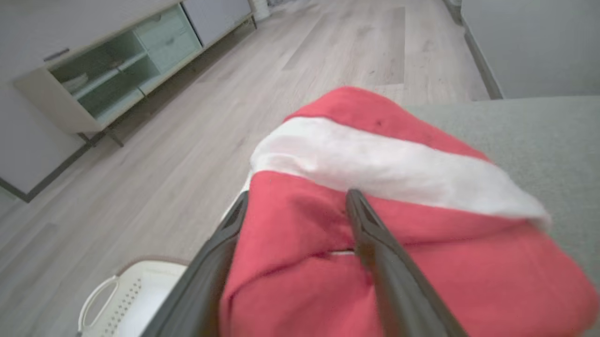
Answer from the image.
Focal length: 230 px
Of the spot at pixel (146, 235) and the white laundry basket at (117, 299), the shallower in depth is the white laundry basket at (117, 299).
From the viewpoint, the spot at pixel (167, 204) is farther than the spot at pixel (452, 196) by approximately 79.0 cm.
The spot at pixel (155, 233) sits 79.9 cm from the camera.
The image puts the spot at pixel (185, 131) at a depth of 124.5 cm.
The camera is separated from the spot at pixel (78, 107) by 111.6 cm.
The spot at pixel (262, 100) has a depth from the camera of 125.1 cm.
The straight-line distance between the spot at pixel (262, 100) and the white laundry basket at (117, 299) is 105.0 cm.
